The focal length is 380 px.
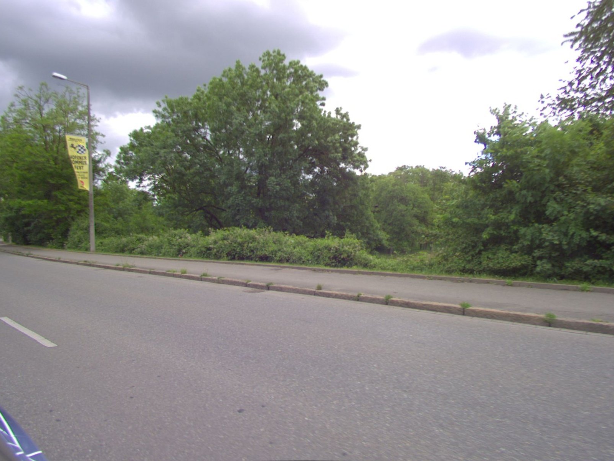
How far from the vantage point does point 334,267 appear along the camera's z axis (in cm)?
1178

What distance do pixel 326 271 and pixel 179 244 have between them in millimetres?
10885

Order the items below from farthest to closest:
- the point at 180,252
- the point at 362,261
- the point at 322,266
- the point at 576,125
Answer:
the point at 180,252 → the point at 362,261 → the point at 322,266 → the point at 576,125

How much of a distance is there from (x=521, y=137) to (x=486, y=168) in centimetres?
121

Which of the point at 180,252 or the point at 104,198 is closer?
the point at 180,252

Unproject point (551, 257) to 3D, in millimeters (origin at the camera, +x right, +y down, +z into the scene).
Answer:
(5556, 602, 8710)

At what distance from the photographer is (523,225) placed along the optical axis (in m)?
9.19

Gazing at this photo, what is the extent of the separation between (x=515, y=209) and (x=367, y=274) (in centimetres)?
409

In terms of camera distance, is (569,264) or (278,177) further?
(278,177)

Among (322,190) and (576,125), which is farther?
(322,190)

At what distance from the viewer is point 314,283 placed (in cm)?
907

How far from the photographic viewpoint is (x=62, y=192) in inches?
1403

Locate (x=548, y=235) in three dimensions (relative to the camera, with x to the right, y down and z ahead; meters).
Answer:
(5.18, 0.10, 8.20)

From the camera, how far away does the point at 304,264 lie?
13.2m

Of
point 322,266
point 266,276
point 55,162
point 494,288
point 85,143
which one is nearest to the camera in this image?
point 494,288

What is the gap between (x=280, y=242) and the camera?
51.3 ft

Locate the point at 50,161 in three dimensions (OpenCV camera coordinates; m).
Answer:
(-21.22, -5.58, 31.64)

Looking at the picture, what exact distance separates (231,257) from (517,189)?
11.1 meters

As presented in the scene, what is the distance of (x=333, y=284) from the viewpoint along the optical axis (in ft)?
29.2

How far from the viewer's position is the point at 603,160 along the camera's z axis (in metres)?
8.45

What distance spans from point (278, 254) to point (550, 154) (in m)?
9.33

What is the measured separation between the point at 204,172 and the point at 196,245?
12.4 m

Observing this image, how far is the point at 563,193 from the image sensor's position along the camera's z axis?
839 centimetres
